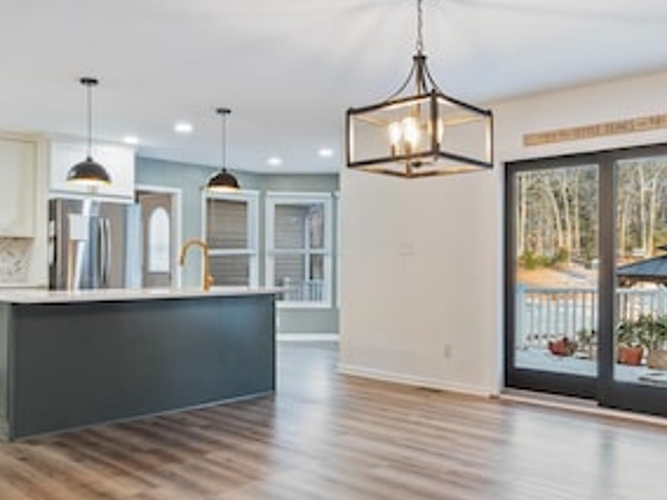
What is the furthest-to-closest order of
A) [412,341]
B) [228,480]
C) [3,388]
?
[412,341], [3,388], [228,480]

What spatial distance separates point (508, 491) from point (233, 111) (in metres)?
4.16

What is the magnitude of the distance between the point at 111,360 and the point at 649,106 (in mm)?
4276

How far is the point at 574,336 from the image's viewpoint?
553cm

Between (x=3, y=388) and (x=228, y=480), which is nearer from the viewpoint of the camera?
(x=228, y=480)

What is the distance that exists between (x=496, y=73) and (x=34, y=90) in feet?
11.9

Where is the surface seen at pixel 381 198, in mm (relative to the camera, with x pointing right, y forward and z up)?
(490, 6550, 504)

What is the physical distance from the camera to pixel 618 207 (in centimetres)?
503

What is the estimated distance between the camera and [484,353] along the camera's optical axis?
5680 millimetres

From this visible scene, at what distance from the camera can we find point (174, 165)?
883 cm

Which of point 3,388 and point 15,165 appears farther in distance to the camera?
point 15,165

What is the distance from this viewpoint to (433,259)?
20.0 ft

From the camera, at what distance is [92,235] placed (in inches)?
288

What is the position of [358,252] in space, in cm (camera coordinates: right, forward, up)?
(27, 676, -3)

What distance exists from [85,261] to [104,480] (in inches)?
164

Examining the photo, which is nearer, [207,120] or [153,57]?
[153,57]

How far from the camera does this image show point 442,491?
3299 mm

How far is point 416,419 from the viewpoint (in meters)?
4.86

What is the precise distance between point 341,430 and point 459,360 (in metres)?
1.74

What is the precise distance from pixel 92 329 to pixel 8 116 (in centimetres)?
281

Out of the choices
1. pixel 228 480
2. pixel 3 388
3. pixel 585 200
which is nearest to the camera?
pixel 228 480

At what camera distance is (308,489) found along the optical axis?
10.9 feet

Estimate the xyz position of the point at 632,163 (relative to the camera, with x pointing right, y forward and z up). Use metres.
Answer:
(2.27, 4.95, 0.65)
